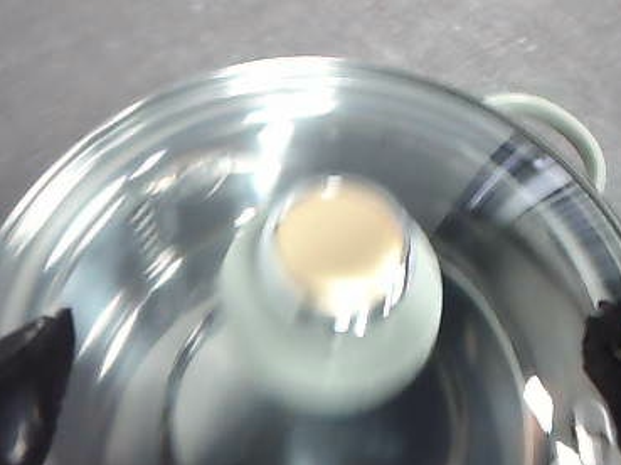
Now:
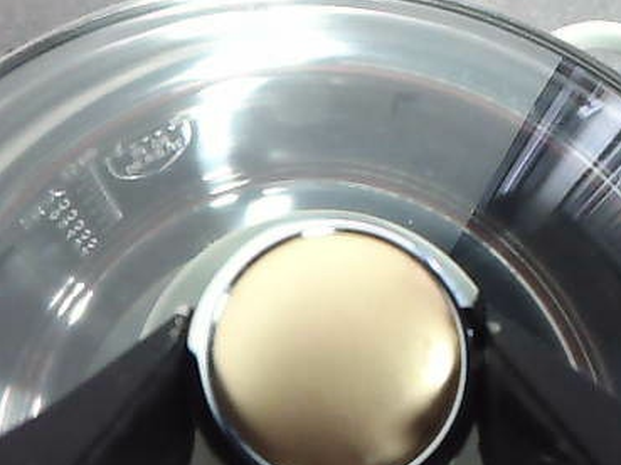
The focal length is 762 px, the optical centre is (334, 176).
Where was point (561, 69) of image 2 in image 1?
[489, 122]
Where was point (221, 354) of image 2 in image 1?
moved
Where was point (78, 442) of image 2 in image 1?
on the gripper
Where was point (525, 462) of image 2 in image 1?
on the gripper
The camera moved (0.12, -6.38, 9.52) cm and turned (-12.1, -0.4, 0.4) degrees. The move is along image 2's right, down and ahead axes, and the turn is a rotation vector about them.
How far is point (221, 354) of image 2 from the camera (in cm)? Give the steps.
Same point in image 1: it moved, so can't triangulate
Estimated depth ≈ 10.7 cm
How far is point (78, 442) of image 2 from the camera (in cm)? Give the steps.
Same point in image 1: it moves with the camera, so can't triangulate
Estimated depth ≈ 8.6 cm
